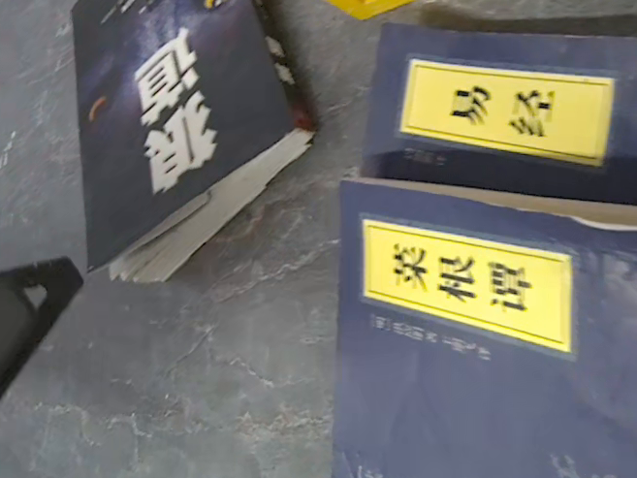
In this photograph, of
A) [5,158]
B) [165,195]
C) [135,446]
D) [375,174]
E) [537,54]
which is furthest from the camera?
[5,158]

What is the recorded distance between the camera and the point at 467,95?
0.872 ft

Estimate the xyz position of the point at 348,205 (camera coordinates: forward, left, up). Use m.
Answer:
(0.275, -0.014, 0.015)

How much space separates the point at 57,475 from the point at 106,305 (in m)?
0.108

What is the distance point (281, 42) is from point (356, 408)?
0.200m

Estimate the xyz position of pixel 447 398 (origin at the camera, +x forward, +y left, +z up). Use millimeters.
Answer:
(248, -50, -55)

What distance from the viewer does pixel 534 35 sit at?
9.59 inches

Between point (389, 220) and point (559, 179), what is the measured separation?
0.068 m

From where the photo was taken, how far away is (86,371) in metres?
0.463

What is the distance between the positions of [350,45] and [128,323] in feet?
0.730

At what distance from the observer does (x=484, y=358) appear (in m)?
0.233

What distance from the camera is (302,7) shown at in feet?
1.205

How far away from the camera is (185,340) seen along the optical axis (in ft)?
1.302

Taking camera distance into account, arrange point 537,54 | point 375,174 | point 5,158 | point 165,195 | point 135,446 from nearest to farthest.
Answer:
point 537,54, point 375,174, point 165,195, point 135,446, point 5,158

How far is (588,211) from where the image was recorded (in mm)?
201

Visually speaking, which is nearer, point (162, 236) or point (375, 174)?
point (375, 174)

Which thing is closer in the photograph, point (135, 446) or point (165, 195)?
point (165, 195)

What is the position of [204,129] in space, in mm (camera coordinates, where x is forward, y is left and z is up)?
(368, 61, 59)

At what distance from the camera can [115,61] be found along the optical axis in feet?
1.439

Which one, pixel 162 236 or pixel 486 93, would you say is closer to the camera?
pixel 486 93

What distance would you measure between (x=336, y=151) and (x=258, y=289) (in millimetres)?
82

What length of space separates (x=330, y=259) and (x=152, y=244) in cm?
12.2

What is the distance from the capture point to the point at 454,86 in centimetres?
27.0
